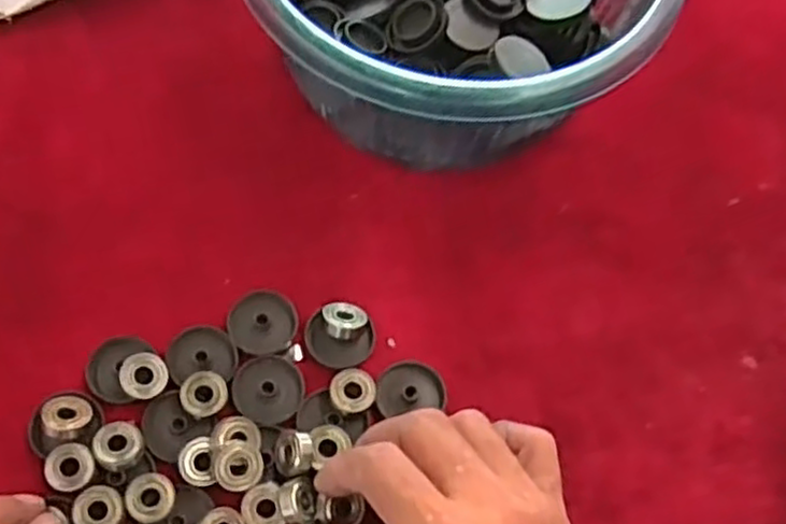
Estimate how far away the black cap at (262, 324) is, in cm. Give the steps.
Endpoints: (225, 324), (298, 324)
Actual span ≈ 3.5 cm
Span in the image = 298 - 225 = 73 px
Focal length ≈ 780 px
Depth = focal length · actual span / span in the image = 780 · 3.5 / 73 = 37.4 cm
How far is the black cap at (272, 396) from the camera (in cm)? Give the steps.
Endpoints: (230, 392), (304, 392)
Actual span ≈ 3.5 cm
Span in the image = 304 - 230 = 74 px
Depth = focal length · actual span / span in the image = 780 · 3.5 / 74 = 36.9 cm
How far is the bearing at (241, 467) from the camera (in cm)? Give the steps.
Endpoints: (238, 441), (238, 494)
Actual span ≈ 2.3 cm
Span in the image = 494 - 441 = 53 px
Depth = focal length · actual span / span in the image = 780 · 2.3 / 53 = 33.8 cm
